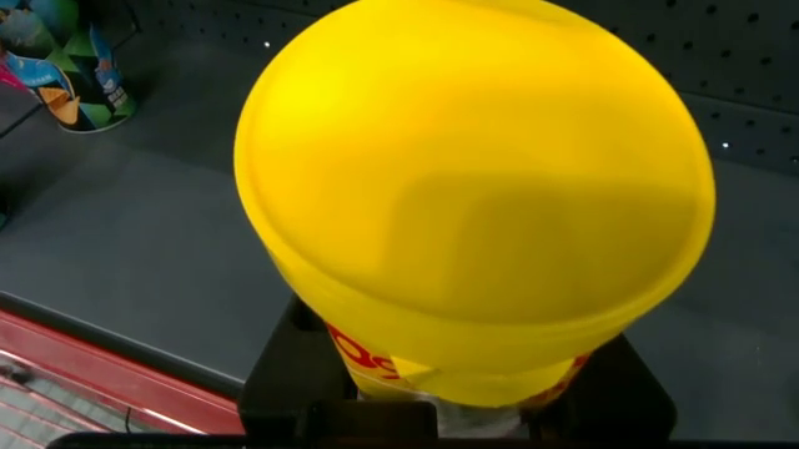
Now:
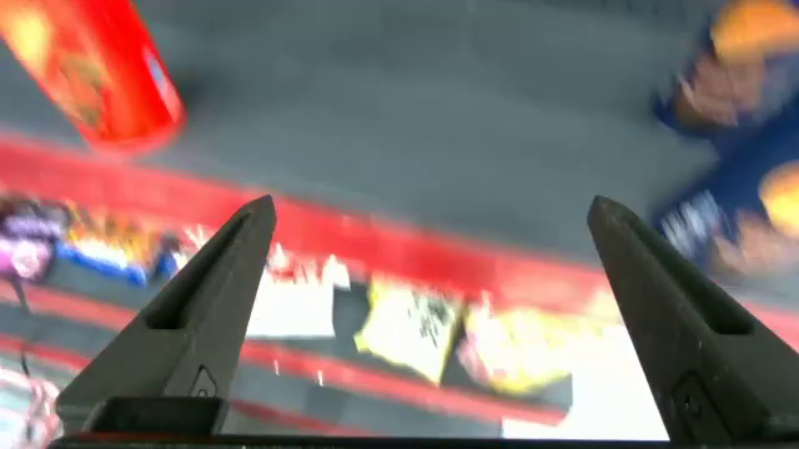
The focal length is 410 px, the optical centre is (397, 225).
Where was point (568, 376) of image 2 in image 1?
out of view
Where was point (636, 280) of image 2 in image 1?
on the gripper
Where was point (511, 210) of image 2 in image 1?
out of view
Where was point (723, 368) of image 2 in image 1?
on the gripper
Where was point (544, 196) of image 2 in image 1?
out of view
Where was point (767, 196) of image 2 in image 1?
out of view
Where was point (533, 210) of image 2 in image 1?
out of view
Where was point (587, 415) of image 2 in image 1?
out of view
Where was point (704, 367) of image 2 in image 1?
on the gripper
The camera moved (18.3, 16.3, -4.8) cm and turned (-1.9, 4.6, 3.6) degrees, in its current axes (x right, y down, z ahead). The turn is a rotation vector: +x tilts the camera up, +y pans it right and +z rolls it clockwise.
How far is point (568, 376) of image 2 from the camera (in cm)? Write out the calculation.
In image 1: out of view, so can't triangulate
Depth by eye ≈ 63.9 cm
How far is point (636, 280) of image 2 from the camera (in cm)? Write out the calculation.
In image 1: it moves with the camera, so can't triangulate
Depth by eye ≈ 9.8 cm
